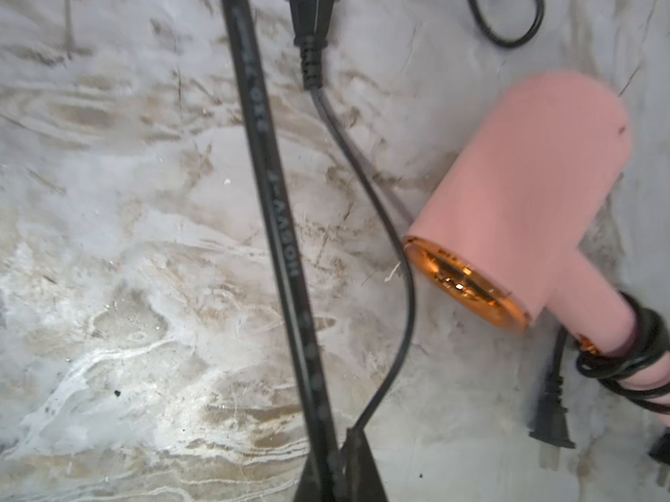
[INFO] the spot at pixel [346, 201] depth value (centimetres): 20.8
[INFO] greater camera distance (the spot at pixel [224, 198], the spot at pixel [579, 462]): spot at pixel [579, 462]
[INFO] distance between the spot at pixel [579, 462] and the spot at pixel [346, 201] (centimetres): 25.9
